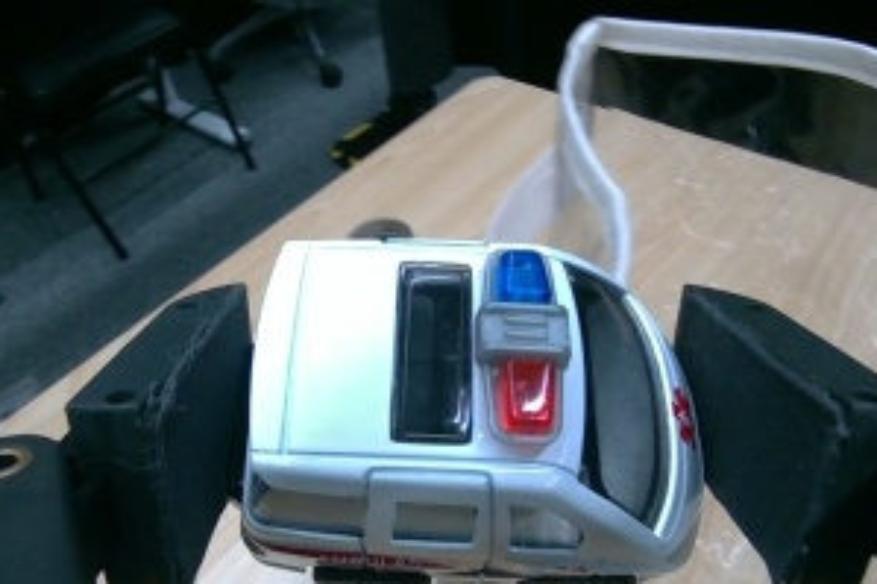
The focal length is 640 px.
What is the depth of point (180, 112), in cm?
191.6
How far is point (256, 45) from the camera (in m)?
2.223
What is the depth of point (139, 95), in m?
2.069
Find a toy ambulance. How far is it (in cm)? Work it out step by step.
Position in the image: (464, 418)
Edge pixels: (251, 406), (696, 430)
Span in pixels = sqrt((696 - 251)^2 + (430 - 406)^2) = 446 px
Actual span: about 6.0 cm
Depth = focal length * actual span / span in pixels = 640 * 6.0 / 446 = 8.6 cm
